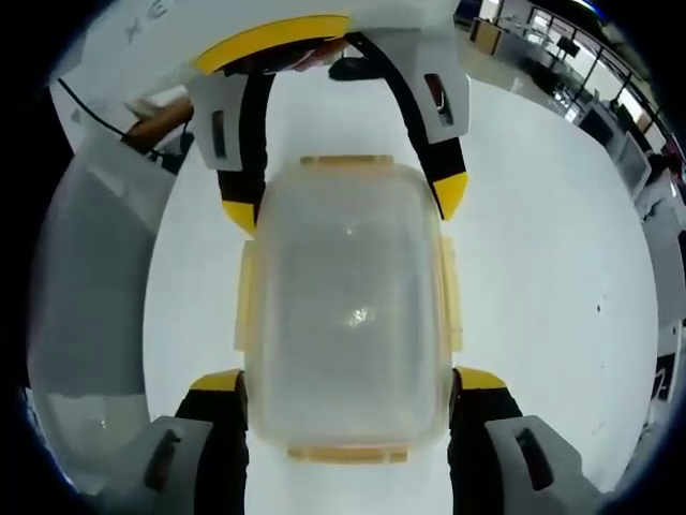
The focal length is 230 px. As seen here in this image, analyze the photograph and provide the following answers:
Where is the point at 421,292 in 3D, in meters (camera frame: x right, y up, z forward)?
(0.046, -0.017, 0.133)

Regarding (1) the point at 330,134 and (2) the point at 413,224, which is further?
(1) the point at 330,134

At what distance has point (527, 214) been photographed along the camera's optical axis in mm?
208

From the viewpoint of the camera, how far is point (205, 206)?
0.729 ft

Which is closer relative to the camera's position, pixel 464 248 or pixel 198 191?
pixel 464 248

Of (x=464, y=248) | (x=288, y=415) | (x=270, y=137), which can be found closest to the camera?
(x=288, y=415)

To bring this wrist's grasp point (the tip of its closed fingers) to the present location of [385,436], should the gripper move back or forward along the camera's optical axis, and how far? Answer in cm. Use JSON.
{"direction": "back", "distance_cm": 2.5}

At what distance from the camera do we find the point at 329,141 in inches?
9.56

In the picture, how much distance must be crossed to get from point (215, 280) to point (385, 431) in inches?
7.57

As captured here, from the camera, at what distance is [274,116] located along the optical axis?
0.268 m

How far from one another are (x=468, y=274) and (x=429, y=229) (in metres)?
0.082

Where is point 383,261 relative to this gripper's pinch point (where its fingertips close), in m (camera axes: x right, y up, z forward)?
(0.011, 0.057, 0.011)

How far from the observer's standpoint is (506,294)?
0.592 feet

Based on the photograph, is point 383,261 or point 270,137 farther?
point 270,137

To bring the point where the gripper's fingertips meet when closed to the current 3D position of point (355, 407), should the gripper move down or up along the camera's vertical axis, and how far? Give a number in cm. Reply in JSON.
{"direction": "down", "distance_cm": 2.6}

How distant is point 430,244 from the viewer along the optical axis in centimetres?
13.9

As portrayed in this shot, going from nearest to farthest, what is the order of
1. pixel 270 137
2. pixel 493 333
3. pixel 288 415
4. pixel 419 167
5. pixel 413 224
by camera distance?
pixel 288 415 → pixel 413 224 → pixel 493 333 → pixel 419 167 → pixel 270 137

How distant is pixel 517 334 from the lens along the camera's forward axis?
0.550 ft

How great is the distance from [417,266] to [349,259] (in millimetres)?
42

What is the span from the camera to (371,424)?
107mm

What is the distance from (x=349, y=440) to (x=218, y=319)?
0.506ft

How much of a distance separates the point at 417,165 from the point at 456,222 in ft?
0.255

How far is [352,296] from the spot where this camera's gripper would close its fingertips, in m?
0.038

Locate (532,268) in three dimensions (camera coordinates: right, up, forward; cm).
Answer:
(20.2, -0.5, 18.7)

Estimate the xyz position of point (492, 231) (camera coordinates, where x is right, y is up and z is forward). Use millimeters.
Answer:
(152, 35, 201)

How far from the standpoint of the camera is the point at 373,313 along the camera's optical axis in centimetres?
13.1

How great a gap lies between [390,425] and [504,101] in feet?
1.865
